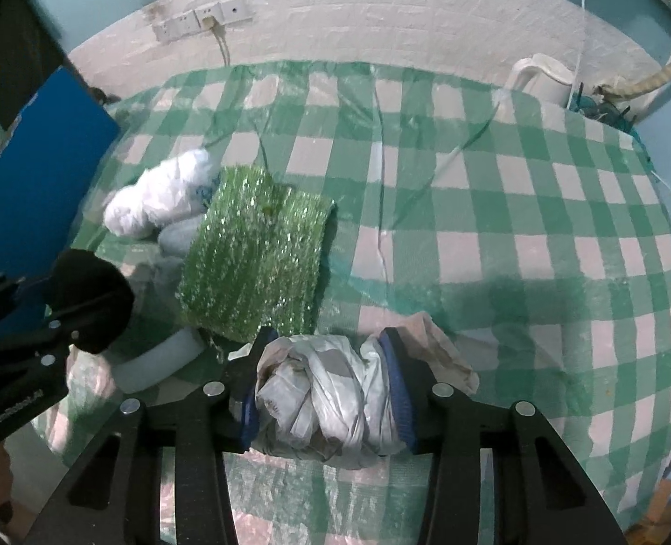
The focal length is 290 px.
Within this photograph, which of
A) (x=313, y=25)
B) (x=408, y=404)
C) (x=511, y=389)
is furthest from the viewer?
(x=313, y=25)

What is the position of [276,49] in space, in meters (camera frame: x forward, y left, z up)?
(0.647, 0.168, 0.653)

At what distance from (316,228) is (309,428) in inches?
4.80

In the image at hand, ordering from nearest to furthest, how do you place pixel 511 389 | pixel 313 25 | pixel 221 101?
pixel 511 389, pixel 221 101, pixel 313 25

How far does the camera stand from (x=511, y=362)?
148 mm

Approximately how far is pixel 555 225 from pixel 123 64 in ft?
4.16

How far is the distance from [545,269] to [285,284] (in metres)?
0.18

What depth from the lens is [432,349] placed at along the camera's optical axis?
0.12m

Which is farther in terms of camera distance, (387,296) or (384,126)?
(384,126)

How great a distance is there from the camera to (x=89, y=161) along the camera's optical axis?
0.20 meters

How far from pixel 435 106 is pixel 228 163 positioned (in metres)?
0.17

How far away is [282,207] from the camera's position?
0.585 feet

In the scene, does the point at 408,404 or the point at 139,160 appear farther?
the point at 139,160

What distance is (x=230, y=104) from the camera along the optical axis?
220mm

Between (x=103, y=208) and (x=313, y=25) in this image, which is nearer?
(x=103, y=208)

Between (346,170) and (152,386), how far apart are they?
0.661 ft

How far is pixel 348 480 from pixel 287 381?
8.7cm

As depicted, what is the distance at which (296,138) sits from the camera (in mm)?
208

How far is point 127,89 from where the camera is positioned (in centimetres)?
74.7

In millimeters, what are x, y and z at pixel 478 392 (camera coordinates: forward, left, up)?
(144, -84, -71)

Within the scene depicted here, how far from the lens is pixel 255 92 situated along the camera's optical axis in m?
0.22

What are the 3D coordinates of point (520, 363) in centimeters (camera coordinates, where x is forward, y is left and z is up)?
(14.6, -11.5, -5.7)

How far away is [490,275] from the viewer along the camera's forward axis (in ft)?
0.55
